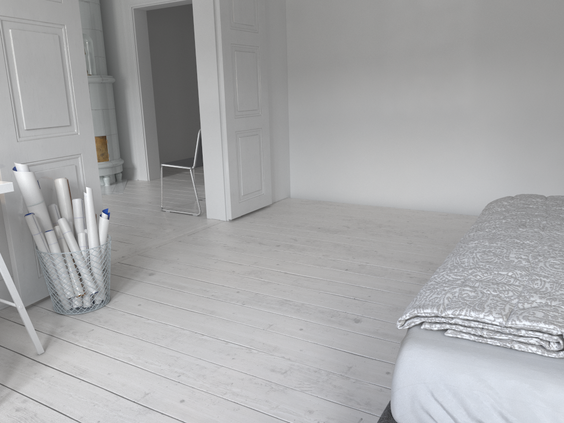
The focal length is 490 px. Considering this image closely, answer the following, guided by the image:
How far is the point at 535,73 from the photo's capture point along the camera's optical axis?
383 centimetres

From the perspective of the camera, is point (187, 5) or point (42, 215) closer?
point (42, 215)

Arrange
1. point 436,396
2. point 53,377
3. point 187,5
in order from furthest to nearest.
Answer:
point 187,5 > point 53,377 > point 436,396

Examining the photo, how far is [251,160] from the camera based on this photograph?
4.43 meters

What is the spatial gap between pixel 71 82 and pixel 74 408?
5.98 feet

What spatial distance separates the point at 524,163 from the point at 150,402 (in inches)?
138

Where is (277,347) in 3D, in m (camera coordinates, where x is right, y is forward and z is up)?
(-0.02, 2.15, -0.61)

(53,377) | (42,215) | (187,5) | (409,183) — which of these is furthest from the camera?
(187,5)

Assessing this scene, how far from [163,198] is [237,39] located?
2.02 metres

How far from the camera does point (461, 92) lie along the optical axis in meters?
4.13

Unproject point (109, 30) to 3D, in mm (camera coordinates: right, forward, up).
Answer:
(-2194, 6207, 2285)

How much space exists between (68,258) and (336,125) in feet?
9.79

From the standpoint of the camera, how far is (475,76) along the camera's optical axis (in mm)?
4057

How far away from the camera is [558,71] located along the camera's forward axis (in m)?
3.75

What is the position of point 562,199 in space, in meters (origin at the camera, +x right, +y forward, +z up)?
(1.24, 2.16, 0.04)

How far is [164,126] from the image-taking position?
25.3 feet

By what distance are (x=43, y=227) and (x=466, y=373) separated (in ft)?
7.15

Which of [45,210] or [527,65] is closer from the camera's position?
[45,210]

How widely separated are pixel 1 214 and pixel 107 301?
2.36ft

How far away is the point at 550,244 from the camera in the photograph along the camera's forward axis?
1.51m

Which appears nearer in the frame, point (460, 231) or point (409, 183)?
point (460, 231)

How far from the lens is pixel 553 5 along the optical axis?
3.67m

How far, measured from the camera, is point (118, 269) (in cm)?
319
